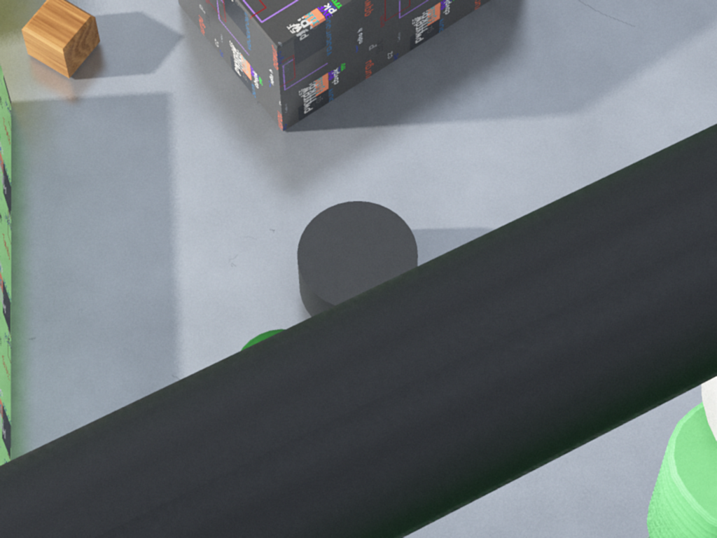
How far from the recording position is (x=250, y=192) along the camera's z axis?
94.3 cm

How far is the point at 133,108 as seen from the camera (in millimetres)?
961

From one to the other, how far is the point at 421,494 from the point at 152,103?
0.57m

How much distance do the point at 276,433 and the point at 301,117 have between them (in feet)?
1.85

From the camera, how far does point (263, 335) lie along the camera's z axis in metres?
0.88

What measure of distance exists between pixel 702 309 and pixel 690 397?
1.594ft

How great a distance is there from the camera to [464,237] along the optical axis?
0.93 metres

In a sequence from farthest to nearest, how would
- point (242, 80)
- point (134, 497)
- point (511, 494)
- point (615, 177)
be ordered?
1. point (242, 80)
2. point (511, 494)
3. point (615, 177)
4. point (134, 497)

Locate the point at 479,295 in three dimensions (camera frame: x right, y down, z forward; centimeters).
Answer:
(2.2, 0.5, 41.5)

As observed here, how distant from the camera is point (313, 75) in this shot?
36.73 inches

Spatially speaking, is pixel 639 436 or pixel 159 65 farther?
pixel 159 65

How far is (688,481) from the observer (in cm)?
58.2

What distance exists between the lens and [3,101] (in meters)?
0.94

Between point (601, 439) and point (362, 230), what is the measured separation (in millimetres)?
124

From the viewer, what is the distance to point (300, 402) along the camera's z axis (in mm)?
403

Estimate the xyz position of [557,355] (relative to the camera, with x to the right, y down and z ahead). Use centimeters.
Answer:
(3.6, 1.5, 41.3)

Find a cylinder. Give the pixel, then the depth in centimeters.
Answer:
(351,253), 90.1 centimeters

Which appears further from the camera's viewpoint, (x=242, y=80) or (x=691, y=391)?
(x=242, y=80)
